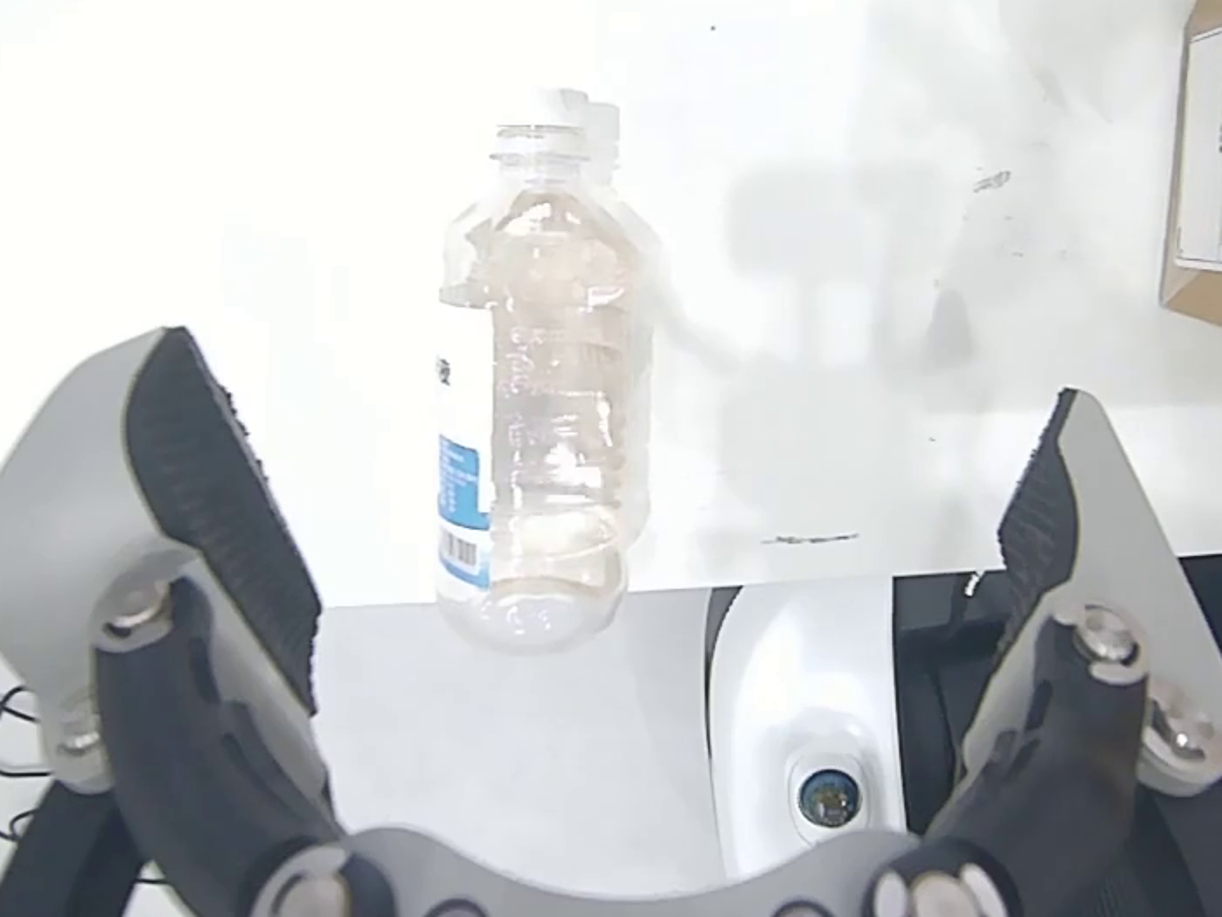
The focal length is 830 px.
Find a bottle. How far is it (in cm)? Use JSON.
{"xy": [540, 320], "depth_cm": 26.9}
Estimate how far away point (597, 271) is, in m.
0.287
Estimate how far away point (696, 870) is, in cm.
108.7
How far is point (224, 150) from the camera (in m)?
0.304
